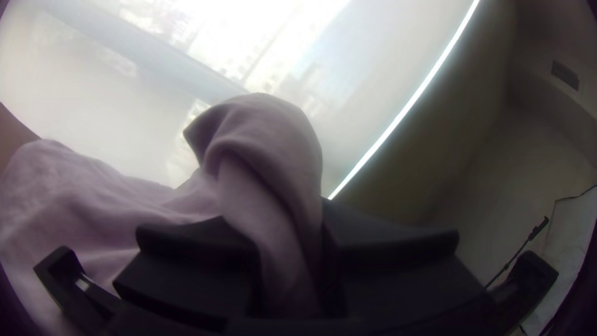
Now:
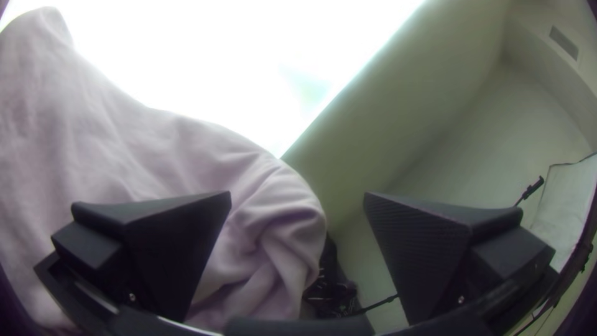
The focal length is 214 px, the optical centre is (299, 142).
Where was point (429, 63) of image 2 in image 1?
[438, 131]
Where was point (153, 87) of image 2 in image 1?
[183, 170]
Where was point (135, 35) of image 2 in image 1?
[162, 120]
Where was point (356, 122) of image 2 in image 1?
[371, 195]
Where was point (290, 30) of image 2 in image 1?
[314, 121]
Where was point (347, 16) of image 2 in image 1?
[366, 103]
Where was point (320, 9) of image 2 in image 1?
[341, 99]
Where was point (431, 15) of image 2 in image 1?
[441, 86]
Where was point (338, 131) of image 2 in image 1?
[355, 204]
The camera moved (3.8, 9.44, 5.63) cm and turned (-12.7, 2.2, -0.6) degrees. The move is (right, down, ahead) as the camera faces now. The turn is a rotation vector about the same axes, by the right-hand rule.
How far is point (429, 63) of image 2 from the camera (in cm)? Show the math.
Match in image 1: (438, 131)
Lens distortion: too large to triangulate
Depth by eye ~ 61.9 cm
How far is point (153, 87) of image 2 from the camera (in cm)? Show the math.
Match in image 1: (183, 170)
Lens distortion: too large to triangulate
Depth by eye ~ 41.2 cm
